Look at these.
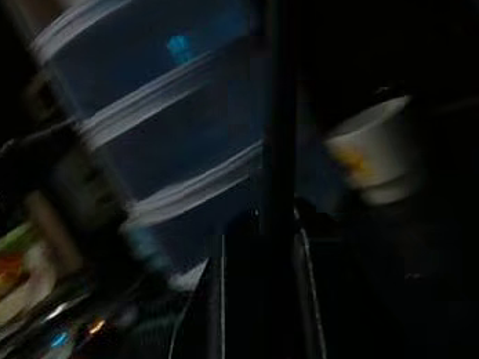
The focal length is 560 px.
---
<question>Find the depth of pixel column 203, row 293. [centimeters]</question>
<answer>8.1 cm</answer>
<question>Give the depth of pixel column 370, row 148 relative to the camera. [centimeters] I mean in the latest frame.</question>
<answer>53.9 cm</answer>
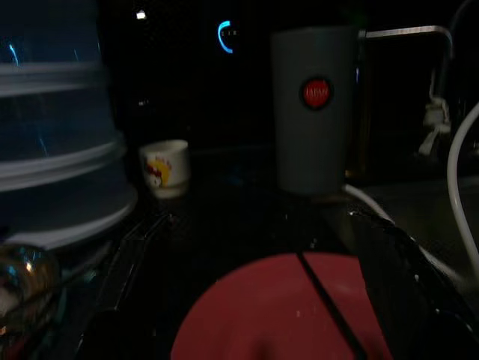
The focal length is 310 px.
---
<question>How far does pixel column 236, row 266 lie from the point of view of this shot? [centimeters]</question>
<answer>33.5 cm</answer>
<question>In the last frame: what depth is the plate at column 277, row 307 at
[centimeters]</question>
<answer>26.3 cm</answer>
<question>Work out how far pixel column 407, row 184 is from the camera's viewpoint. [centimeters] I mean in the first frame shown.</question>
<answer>54.6 cm</answer>
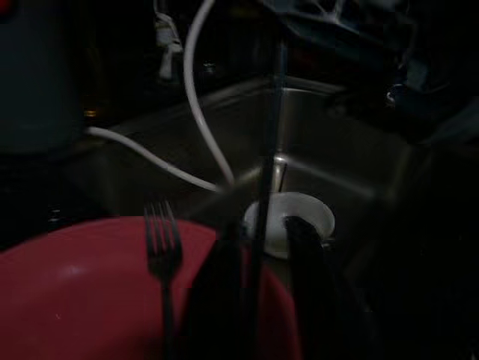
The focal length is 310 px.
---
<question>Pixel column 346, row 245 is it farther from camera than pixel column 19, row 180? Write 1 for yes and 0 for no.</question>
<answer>1</answer>
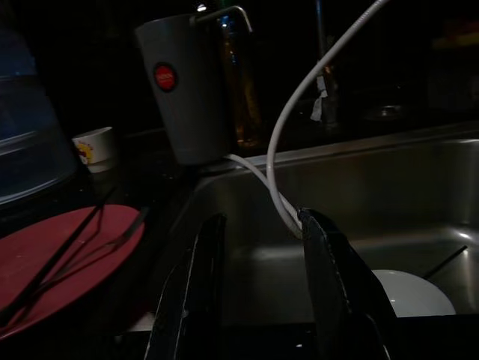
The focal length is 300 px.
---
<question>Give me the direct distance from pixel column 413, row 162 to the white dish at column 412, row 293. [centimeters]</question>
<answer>21.4 cm</answer>
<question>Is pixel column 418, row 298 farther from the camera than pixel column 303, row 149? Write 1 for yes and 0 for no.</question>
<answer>0</answer>
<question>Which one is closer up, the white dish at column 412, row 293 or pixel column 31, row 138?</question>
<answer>the white dish at column 412, row 293</answer>
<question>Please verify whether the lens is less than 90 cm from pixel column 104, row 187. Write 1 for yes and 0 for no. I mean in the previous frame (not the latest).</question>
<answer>1</answer>
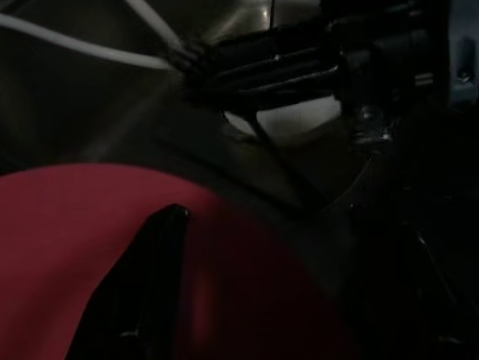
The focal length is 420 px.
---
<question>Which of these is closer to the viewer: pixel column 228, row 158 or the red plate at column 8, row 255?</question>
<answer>the red plate at column 8, row 255</answer>
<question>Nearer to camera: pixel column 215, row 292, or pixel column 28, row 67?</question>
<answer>pixel column 215, row 292</answer>
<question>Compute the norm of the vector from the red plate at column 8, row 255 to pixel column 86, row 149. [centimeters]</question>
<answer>32.7 cm</answer>
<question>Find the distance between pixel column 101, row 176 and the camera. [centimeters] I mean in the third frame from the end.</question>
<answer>41.7 cm</answer>
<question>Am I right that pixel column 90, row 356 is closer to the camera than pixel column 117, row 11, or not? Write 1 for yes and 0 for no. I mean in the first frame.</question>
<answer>1</answer>
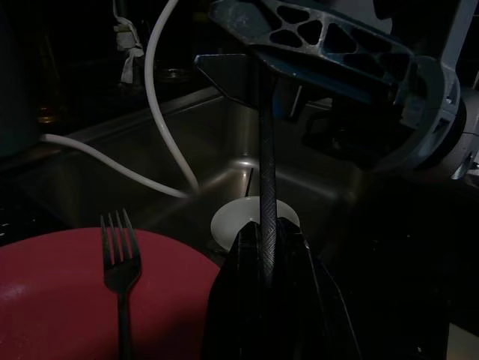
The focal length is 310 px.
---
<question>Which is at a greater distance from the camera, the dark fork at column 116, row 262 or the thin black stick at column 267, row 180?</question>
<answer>the dark fork</answer>
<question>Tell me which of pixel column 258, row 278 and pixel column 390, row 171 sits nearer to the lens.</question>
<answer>pixel column 258, row 278</answer>
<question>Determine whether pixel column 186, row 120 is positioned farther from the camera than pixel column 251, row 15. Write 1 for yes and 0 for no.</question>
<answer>1</answer>
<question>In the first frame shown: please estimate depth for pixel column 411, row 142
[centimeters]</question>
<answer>56.0 cm</answer>
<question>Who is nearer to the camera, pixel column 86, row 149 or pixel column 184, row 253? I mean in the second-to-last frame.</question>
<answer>pixel column 184, row 253</answer>
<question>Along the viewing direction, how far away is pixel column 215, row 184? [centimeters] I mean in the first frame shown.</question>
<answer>55.9 cm</answer>
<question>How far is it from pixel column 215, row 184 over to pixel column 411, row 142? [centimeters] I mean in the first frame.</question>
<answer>20.1 cm</answer>
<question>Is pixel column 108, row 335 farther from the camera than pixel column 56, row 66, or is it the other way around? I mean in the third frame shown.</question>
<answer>pixel column 56, row 66</answer>
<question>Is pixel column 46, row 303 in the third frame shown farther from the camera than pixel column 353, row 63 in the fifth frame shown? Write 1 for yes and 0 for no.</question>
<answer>1</answer>
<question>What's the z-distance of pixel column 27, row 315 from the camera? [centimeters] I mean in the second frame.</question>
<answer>19.9 cm</answer>
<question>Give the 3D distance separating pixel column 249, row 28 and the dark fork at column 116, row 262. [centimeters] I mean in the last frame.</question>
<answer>16.4 cm</answer>
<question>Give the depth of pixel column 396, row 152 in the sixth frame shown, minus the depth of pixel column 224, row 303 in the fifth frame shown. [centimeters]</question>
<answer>3.0 cm</answer>
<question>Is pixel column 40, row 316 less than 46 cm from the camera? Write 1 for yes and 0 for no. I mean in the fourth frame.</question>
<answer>1</answer>
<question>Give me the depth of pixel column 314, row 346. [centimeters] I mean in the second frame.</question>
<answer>22.6 cm</answer>
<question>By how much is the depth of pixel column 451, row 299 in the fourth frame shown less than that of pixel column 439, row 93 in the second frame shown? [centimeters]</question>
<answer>12.3 cm</answer>
